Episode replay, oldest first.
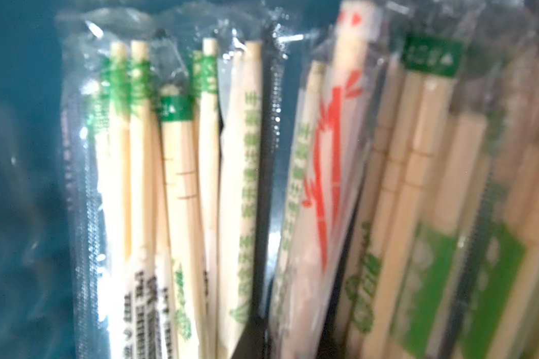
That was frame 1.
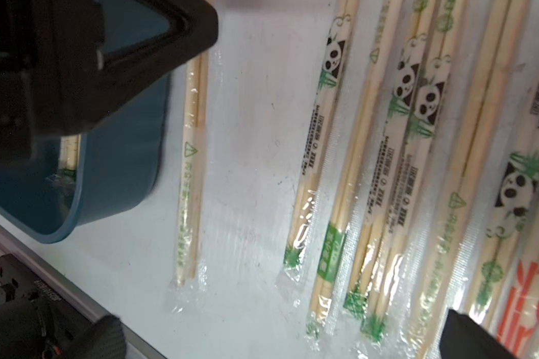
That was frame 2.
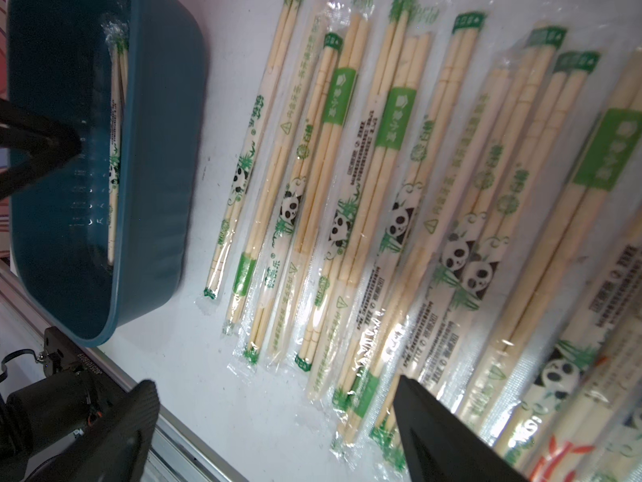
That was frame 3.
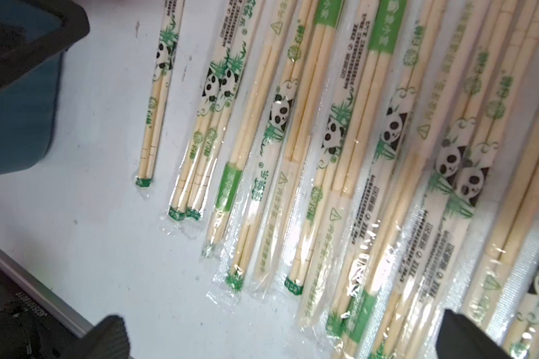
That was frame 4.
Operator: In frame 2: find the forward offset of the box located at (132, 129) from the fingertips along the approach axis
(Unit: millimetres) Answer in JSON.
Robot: {"answer_mm": 137}
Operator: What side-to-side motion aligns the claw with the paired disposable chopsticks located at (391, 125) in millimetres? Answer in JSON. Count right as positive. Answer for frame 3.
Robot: {"right_mm": 56}
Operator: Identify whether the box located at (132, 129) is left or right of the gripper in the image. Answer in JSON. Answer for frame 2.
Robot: {"answer": "left"}
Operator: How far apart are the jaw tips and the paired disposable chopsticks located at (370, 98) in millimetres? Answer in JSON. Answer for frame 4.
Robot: {"answer_mm": 118}
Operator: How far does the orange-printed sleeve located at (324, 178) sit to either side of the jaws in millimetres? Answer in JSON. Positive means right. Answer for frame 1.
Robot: {"right_mm": 6}
